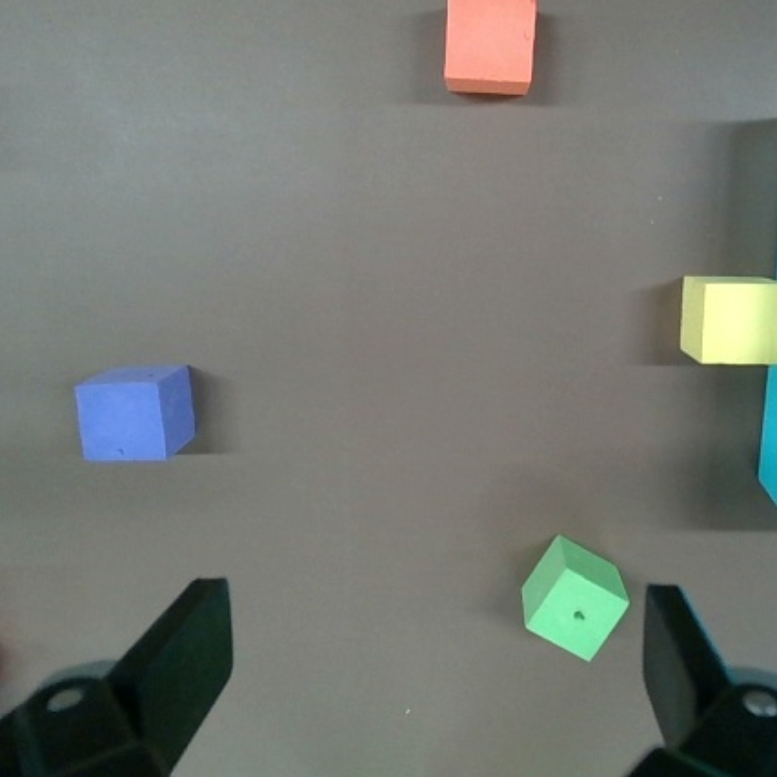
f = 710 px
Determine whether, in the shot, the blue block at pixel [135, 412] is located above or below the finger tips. Above
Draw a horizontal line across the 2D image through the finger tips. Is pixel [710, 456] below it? No
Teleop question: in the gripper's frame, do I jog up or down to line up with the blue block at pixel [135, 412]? Down
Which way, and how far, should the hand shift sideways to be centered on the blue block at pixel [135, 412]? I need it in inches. Left by 9.7 inches
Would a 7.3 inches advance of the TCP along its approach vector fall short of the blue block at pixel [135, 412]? Yes
